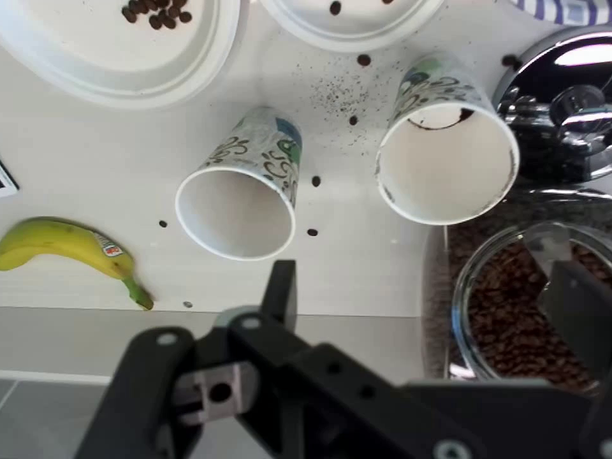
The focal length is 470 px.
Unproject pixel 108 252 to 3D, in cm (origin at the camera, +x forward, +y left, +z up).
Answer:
(53.4, 21.8, -2.5)

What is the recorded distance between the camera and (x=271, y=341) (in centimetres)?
11.0

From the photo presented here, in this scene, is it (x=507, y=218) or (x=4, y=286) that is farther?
(x=4, y=286)

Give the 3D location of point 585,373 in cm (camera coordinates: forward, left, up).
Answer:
(36.9, -22.8, -11.8)

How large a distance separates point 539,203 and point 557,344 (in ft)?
0.415

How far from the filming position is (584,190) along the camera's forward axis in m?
0.355

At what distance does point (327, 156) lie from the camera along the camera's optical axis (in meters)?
0.424

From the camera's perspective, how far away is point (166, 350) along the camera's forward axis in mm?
106

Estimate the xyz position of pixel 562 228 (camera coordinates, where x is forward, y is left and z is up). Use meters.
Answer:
(0.295, -0.167, 0.001)

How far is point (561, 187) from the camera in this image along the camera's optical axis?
1.230 feet

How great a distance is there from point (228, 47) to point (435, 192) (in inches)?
7.67

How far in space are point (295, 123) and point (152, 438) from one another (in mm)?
348

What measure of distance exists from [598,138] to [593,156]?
18mm

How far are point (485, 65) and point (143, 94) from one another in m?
0.276

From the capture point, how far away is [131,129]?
0.442 metres

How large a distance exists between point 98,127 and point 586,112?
413mm

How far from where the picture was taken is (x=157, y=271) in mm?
571

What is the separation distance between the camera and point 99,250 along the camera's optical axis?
1.736ft

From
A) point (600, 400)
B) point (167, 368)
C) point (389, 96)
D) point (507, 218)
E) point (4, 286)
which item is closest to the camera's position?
point (600, 400)

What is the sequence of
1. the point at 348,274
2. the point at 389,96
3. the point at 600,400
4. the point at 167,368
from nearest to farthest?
the point at 600,400
the point at 167,368
the point at 389,96
the point at 348,274

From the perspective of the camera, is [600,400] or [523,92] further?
[523,92]

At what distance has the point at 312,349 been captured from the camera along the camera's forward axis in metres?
0.100

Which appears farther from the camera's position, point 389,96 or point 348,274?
point 348,274
